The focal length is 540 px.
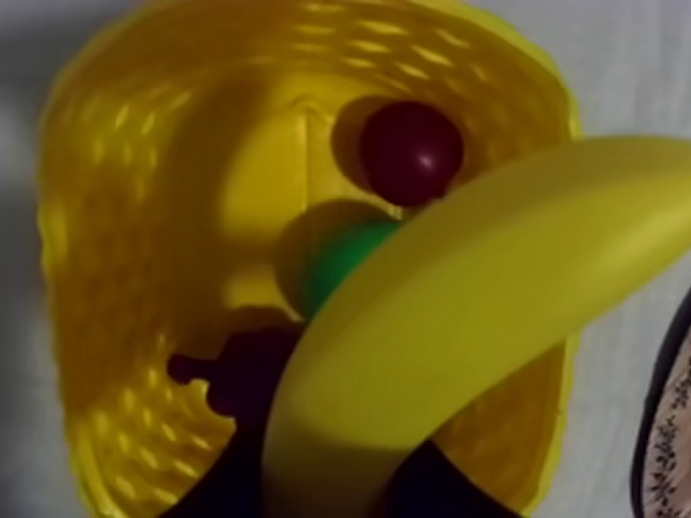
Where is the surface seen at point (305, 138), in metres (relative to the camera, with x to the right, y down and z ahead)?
(-0.019, -0.058, 0.253)

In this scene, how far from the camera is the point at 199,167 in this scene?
250mm

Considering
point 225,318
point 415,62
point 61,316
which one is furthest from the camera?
point 225,318

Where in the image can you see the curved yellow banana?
(499, 288)

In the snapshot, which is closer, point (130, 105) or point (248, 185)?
point (130, 105)

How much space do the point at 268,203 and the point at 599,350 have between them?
21.8cm

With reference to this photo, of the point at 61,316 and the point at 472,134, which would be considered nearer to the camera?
the point at 61,316

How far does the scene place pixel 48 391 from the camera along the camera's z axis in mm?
295

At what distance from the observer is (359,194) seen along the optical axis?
25.9 cm

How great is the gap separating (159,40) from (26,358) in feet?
0.746

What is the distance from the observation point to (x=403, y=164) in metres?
0.230

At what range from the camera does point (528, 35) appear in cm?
26.2

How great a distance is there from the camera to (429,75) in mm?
214

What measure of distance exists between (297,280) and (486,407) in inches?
4.34

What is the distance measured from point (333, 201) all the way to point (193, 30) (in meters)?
0.111

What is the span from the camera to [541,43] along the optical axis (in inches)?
10.37

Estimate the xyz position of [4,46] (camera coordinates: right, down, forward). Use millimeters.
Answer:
(-200, -129, 251)

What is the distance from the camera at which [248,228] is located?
25.9 cm
